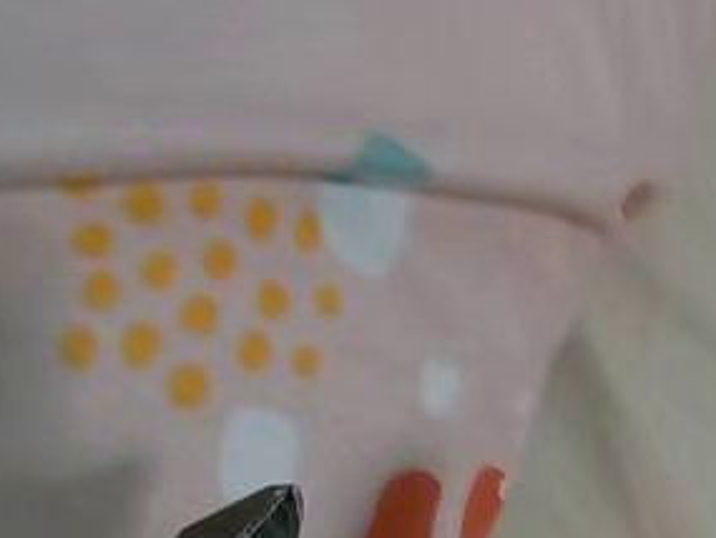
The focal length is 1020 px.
[request] What depth does the camera see pixel (506, 318) at?
[reply] 24.5 cm.
[request] What distance separates pixel (197, 147) from the camera?
[reply] 19.3 cm.
[request] i need the depth for pixel (66, 365)
[reply] 17.1 cm.
[request] Estimate depth: pixel (33, 277).
[reply] 17.5 cm.
[request] Under 10 cm from the camera, pixel (277, 373)?
[reply] No.
[request] From this vantage point, how far off is pixel (621, 147)?
[reply] 27.5 cm.
[request] the depth at pixel (714, 302)?
[reply] 30.3 cm.
